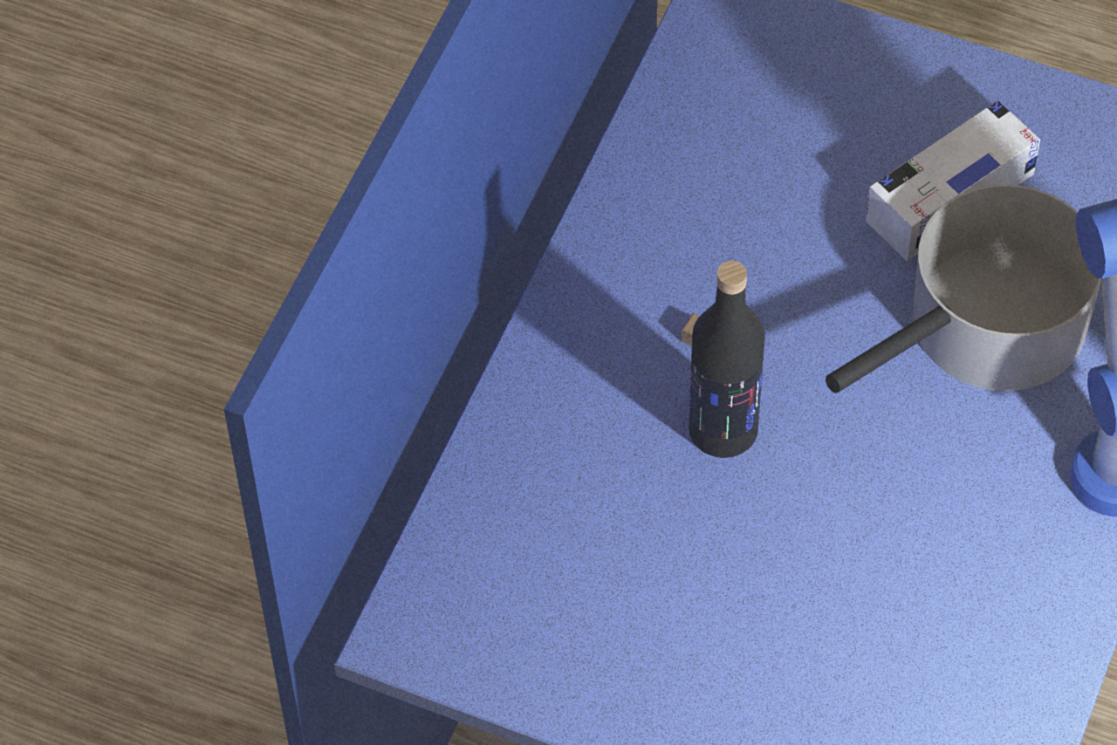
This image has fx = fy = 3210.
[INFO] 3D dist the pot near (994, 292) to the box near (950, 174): 0.14 metres.
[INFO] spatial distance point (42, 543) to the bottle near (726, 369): 1.40 metres.
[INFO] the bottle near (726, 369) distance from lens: 3.34 metres.
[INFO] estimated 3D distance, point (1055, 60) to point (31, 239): 1.55 metres.
